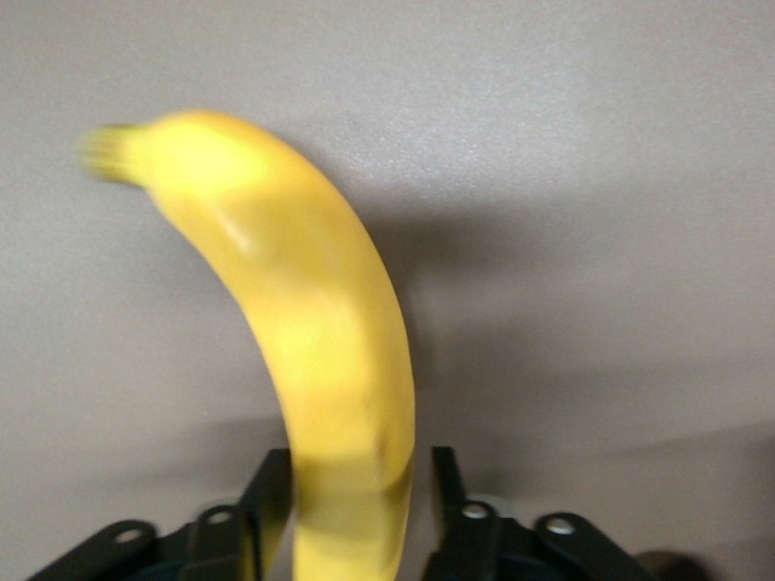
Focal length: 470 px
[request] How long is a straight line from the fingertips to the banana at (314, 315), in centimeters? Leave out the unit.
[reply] 7.5
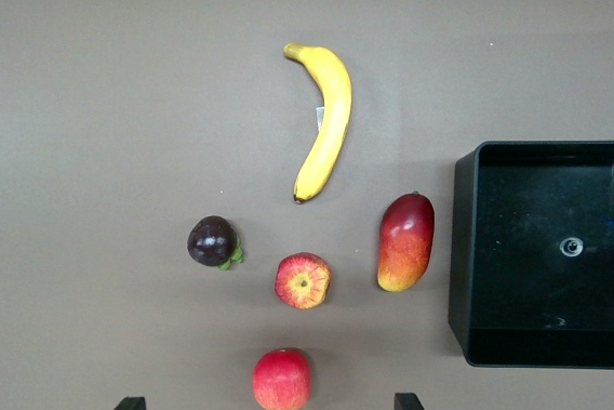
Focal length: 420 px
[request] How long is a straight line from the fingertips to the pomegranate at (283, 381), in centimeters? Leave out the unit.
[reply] 35.5
